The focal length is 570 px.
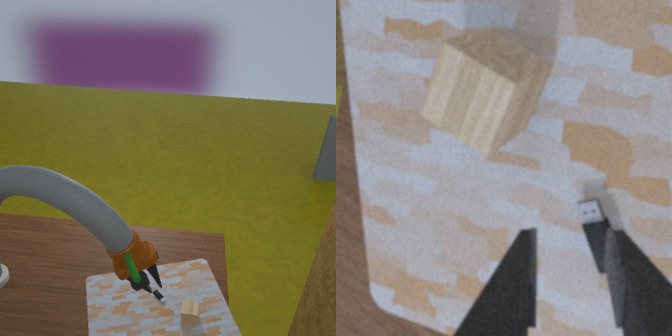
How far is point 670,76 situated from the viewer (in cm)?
25.7

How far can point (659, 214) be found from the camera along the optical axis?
0.287m

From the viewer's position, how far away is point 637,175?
0.284 m

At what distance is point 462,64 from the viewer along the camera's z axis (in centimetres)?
26.1

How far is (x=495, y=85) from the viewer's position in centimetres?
25.7

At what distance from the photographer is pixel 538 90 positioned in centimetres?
28.6

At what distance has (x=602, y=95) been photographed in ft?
0.911
